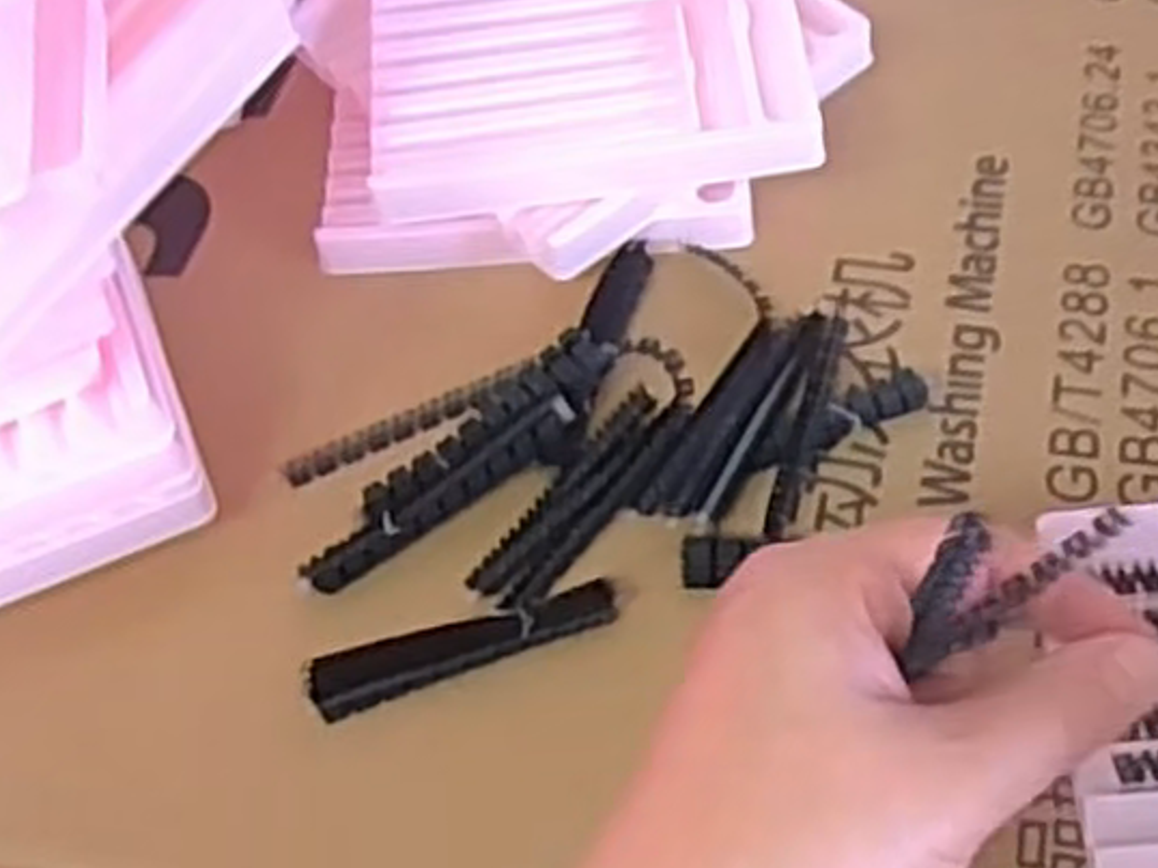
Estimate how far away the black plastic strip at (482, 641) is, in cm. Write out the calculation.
Edges: (308, 696), (616, 585)
Actual span: about 8.2 cm
Apparent span = sqrt((616 - 308)^2 + (696 - 585)^2) = 327 px
Focal length: about 1550 px
Distance from the camera = focal length * actual span / apparent span = 1550 * 8.2 / 327 = 38.9 cm
